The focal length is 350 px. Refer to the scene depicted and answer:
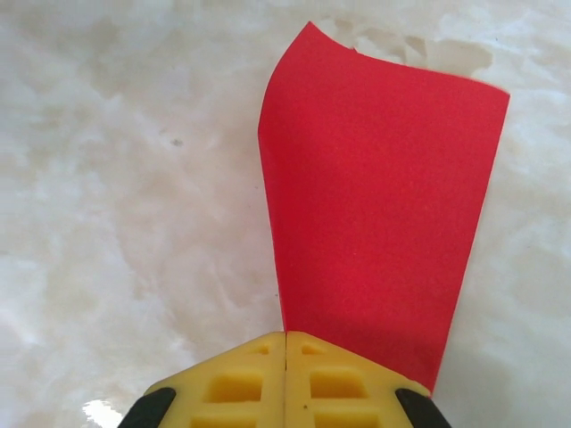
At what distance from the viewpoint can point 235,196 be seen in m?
0.139

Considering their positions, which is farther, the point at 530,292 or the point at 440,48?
the point at 440,48

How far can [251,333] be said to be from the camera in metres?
0.117

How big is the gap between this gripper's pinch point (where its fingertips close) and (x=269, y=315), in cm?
2.7

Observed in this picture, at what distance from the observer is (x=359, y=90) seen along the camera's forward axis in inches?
5.93

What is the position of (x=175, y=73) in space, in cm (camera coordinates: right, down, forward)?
(-5.4, -7.1, 17.1)

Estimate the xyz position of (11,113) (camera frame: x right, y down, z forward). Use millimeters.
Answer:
(-133, -51, 168)

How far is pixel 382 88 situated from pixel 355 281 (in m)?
0.085

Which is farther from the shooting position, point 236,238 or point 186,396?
point 236,238

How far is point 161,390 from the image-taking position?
6.3 centimetres

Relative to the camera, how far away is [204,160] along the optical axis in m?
0.148

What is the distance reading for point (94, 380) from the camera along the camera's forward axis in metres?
0.115

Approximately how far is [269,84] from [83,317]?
123 mm

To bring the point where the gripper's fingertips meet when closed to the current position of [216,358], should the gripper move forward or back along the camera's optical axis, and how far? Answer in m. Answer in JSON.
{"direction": "back", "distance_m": 0.018}

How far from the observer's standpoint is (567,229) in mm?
124

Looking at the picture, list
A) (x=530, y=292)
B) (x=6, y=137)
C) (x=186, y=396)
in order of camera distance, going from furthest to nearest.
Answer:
(x=6, y=137) > (x=530, y=292) > (x=186, y=396)

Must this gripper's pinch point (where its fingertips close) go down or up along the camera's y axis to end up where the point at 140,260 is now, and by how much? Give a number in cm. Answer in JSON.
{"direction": "up", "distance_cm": 1.9}

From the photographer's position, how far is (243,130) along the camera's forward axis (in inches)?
6.01

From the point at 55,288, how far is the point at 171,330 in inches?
1.93

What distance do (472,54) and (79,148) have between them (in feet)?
0.604

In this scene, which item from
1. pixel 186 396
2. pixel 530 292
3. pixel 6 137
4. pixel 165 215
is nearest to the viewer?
pixel 186 396

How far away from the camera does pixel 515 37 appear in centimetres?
16.3

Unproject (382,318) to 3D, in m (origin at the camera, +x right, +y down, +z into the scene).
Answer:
(0.032, 0.033, 0.115)

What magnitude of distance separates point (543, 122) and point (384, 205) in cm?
7.9

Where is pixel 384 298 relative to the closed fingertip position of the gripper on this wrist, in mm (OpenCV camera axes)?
(33, -8, 24)

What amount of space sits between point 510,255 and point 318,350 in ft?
0.278
